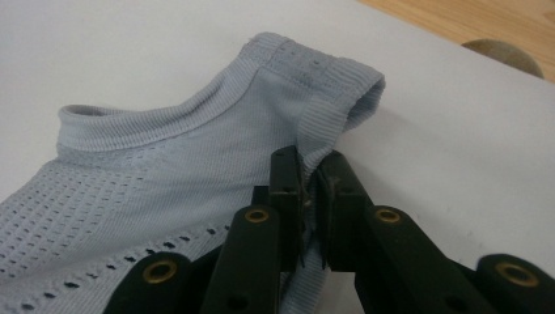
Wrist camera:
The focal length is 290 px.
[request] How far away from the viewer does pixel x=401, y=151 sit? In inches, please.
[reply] approx. 4.9 in
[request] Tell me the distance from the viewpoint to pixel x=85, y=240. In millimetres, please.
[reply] approx. 92 mm
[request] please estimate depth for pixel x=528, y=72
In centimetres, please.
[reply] approx. 16.0 cm
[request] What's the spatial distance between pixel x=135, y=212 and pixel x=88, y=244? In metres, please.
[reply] approx. 0.017 m
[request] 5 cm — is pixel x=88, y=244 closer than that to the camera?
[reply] no
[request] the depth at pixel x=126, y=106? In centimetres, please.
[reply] approx. 13.6 cm
